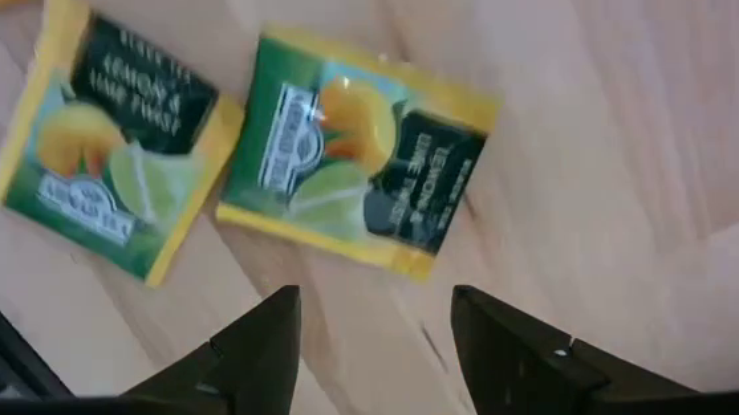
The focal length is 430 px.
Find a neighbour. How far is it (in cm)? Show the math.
Position in the image: (114, 137)
Edge pixels: (24, 93), (207, 192)
Size in pixels = √((207 - 24)² + (192 - 93)²) = 208 px
True size ≈ 6.5 cm
Depth = focal length · true size / size in pixels = 430 · 6.5 / 208 = 13.4 cm
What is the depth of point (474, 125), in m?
0.137
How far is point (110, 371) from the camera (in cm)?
18.0
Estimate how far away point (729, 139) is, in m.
0.138
